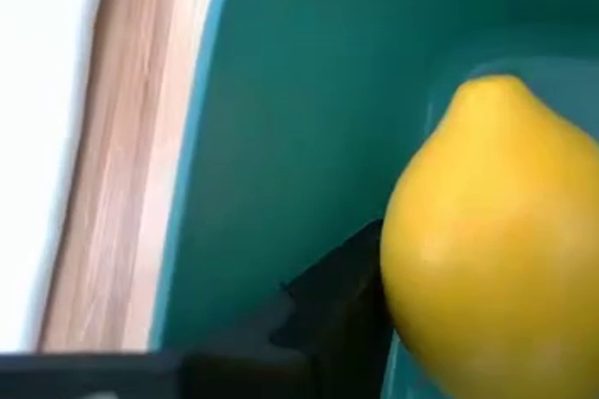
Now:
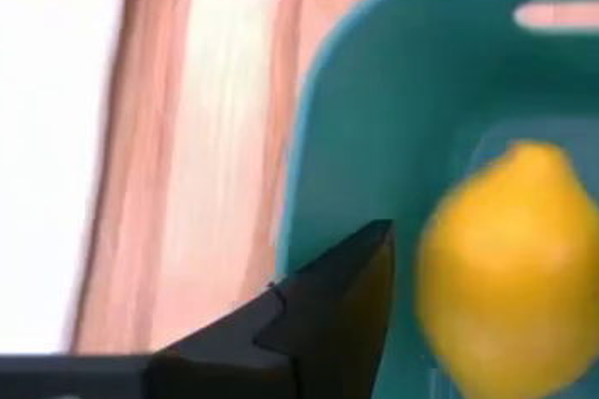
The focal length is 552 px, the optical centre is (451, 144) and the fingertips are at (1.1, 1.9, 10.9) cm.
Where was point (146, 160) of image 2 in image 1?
[129, 121]
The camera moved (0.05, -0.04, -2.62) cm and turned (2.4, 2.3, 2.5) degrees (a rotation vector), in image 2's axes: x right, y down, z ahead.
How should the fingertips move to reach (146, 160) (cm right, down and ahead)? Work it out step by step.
In image 1: (129, 121)
Lens distortion: small
Without the rotation = (129, 121) rotated by (-2.4, -2.3, -2.5) degrees = (98, 159)
Parallax in x = 98 − 146 = -48 px
Pixels from centre = 98 − 451 = -353 px
Depth = (focal length × move right − pixels from centre × move ahead) ÷ parallax = (552 × 0.05 − (-353) × (-2.62)) ÷ (-48) = (27.6 − 924.86) ÷ (-48) = -897.26 ÷ (-48) = 18.7 cm
Right of the camera = (x − centre x) × depth ÷ focal length = (146 − 451) × 18.7 ÷ 552 = -10.3 cm
Down from the camera = (y − centre y) × depth ÷ focal length = (160 − 144) × 18.7 ÷ 552 = 0.5 cm
Offset = (right, down, depth) − fingertips = (-10.3, 0.5, 18.7) − (1.1, 1.9, 10.9) = (-11.4, -1.4, 7.8) cm
If I closed now, would that point be between the fingertips? no
